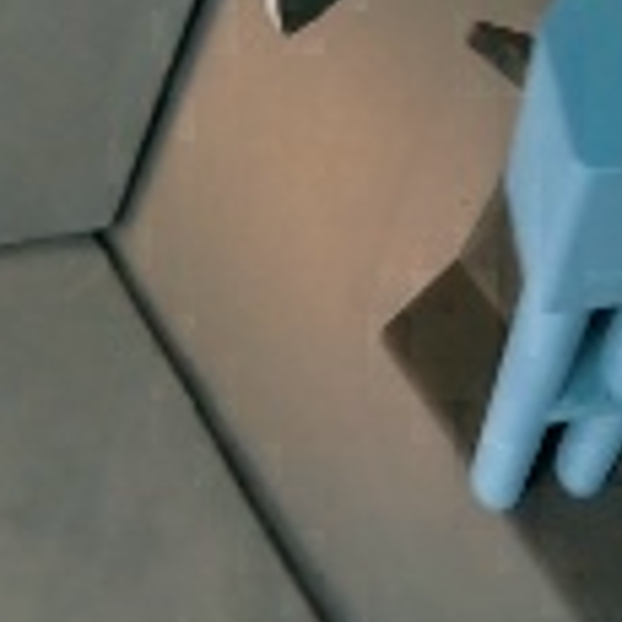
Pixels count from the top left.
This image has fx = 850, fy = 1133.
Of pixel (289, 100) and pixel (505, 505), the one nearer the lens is pixel (505, 505).
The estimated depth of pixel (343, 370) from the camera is three hundred eighty-nine millimetres.
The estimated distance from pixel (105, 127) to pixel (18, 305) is ninety-one millimetres.
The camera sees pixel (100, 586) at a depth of four hundred twenty millimetres.
